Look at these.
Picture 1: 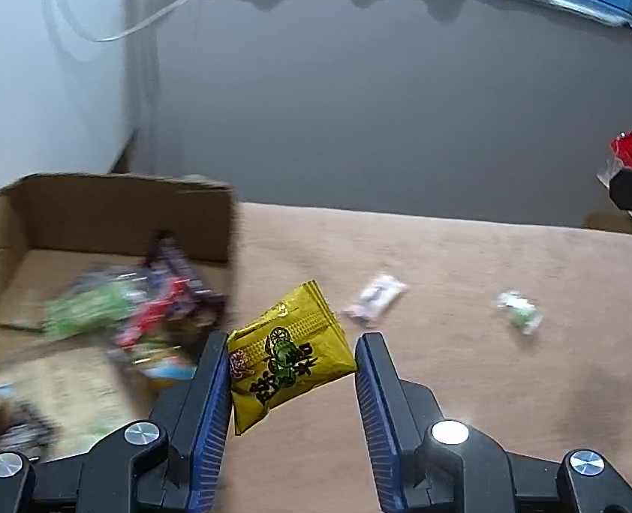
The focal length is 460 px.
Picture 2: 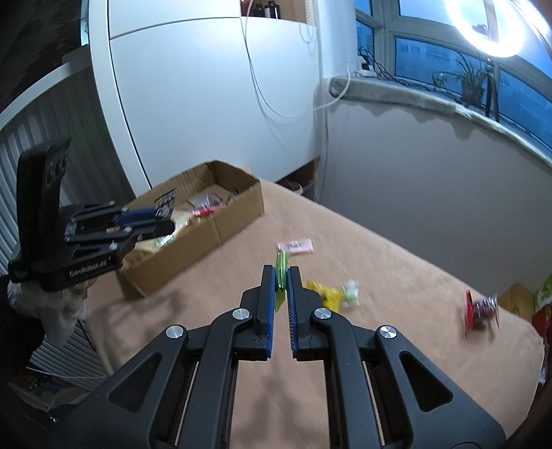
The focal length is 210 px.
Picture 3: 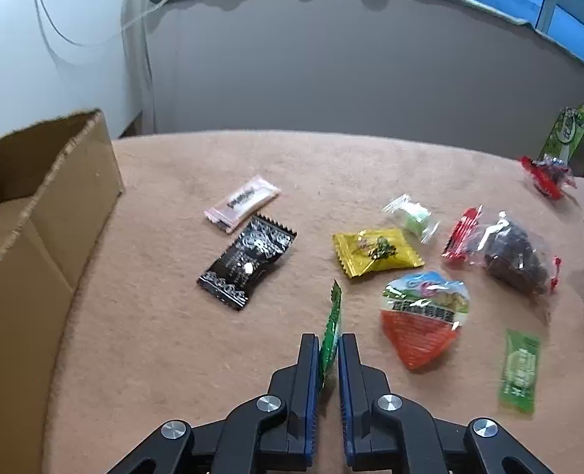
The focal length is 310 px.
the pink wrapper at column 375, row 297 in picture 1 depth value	30.7 cm
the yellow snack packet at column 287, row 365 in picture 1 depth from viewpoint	11.2 cm
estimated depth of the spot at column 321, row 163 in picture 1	81.8 cm
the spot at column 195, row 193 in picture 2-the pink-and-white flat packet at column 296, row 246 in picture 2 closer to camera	the pink-and-white flat packet at column 296, row 246 in picture 2
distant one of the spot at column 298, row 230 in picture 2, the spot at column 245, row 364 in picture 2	the spot at column 298, row 230 in picture 2
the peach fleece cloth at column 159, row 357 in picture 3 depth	12.2 cm
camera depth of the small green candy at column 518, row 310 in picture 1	30.4 cm
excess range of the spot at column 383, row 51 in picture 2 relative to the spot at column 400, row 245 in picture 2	12.9 cm
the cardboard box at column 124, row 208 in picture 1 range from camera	28.7 cm
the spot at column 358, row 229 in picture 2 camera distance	32.3 cm
